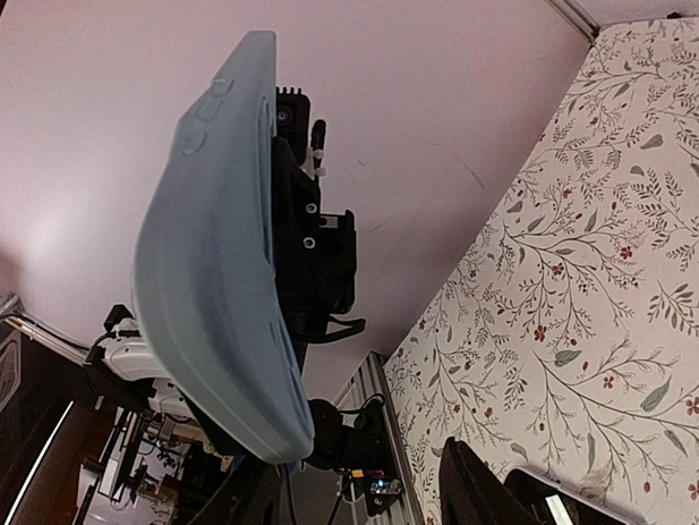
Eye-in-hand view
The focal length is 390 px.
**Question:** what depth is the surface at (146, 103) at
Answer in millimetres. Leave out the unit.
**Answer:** 511

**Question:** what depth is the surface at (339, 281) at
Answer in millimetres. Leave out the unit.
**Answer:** 209

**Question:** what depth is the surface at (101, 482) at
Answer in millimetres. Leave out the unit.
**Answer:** 2677

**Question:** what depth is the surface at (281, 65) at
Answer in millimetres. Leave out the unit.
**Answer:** 515

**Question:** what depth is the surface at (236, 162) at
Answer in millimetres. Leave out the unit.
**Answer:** 74

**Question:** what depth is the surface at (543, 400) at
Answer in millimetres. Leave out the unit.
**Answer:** 331

